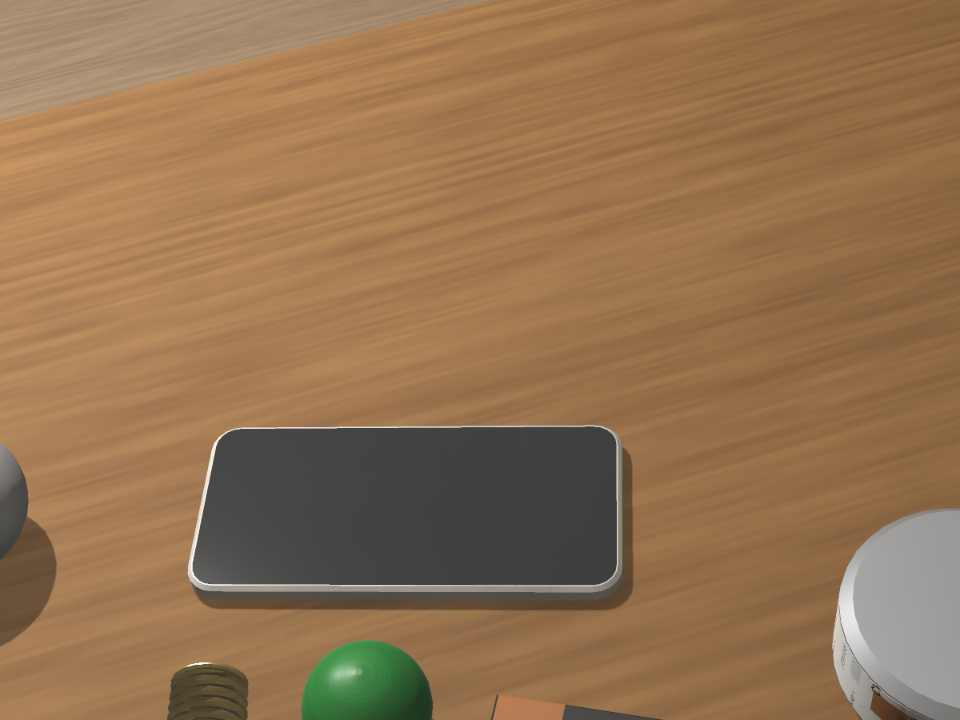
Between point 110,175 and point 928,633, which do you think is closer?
point 928,633

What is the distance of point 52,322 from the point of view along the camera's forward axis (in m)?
0.705

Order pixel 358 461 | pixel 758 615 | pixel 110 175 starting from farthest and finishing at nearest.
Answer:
pixel 110 175
pixel 358 461
pixel 758 615

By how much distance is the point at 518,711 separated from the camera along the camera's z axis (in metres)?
0.522

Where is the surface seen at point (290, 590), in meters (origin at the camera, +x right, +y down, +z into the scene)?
(-0.068, 0.082, 0.597)

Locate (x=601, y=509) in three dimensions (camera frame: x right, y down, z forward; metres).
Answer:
(0.044, 0.054, 0.609)

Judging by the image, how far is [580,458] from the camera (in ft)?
2.051

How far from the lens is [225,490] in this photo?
0.628 meters

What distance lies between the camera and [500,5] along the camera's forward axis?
32.69 inches

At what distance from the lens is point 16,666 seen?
59.2cm

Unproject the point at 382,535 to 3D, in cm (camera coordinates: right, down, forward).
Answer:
(-3.5, 6.4, 60.8)

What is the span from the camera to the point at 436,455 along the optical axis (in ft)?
2.071

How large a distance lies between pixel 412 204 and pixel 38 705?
275mm

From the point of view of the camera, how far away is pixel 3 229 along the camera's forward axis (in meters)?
0.747

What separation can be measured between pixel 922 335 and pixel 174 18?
141.4 centimetres

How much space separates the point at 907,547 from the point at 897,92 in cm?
28.2

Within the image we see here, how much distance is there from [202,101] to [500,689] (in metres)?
0.355

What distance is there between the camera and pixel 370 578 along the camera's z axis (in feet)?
1.956

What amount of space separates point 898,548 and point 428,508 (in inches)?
6.65

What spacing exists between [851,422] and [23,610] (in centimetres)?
31.6

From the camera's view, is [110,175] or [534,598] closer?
[534,598]

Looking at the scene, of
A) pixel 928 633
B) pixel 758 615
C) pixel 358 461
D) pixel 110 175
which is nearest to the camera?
pixel 928 633
